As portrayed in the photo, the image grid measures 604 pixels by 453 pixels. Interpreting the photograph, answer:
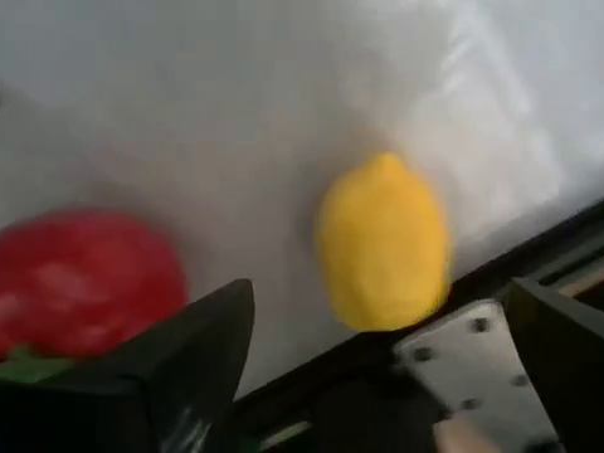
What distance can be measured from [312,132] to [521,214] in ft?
0.337

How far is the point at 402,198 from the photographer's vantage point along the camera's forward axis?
130mm

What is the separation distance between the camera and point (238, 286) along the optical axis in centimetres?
10.2

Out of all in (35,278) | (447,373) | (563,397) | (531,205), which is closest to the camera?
(563,397)

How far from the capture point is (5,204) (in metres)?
0.162

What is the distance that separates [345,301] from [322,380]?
2.74 inches

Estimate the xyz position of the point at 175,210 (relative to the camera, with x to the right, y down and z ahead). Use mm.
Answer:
(-49, -6, 167)

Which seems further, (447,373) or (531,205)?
(447,373)

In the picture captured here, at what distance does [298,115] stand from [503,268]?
0.116 m

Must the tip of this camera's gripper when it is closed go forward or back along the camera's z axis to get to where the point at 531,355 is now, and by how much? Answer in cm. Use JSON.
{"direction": "back", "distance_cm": 1.9}

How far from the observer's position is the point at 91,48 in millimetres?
135

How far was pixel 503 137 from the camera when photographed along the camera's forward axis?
0.157 meters

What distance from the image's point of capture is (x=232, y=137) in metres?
0.152

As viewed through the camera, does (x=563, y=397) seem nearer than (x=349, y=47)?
Yes

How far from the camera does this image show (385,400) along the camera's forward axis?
0.190m

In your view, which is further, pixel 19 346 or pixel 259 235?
pixel 259 235

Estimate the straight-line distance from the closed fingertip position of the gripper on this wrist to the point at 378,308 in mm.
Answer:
33

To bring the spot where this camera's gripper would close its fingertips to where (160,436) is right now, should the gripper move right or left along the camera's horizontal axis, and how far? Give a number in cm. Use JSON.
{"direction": "left", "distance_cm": 4.3}

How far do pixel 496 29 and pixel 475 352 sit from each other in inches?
5.58

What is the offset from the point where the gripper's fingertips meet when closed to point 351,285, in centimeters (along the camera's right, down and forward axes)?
(-0.4, 0.1, 3.0)

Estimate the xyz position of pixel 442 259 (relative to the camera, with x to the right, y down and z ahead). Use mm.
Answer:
(50, 12, 141)

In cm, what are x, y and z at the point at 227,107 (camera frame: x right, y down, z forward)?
(-2.6, -4.2, 14.7)

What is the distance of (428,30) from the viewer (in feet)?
0.446

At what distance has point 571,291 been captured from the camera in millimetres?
186

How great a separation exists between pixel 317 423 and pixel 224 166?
0.116 m

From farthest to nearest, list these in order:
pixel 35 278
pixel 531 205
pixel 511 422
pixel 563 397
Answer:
pixel 511 422 > pixel 531 205 > pixel 35 278 > pixel 563 397

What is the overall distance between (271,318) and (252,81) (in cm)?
11.1
